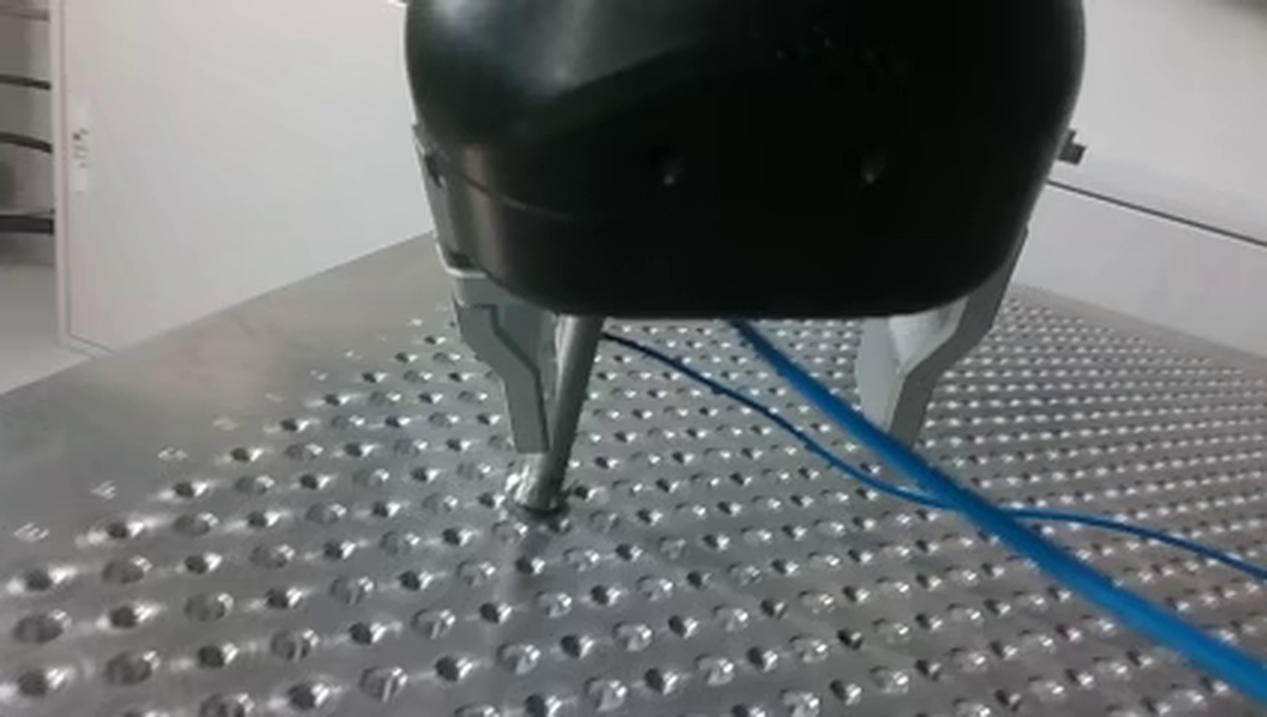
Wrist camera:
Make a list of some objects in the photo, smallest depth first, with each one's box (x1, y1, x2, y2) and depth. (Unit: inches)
1. metal rod: [514, 317, 604, 514], 9.6 in
2. metal rod: [0, 206, 57, 236], 67.2 in

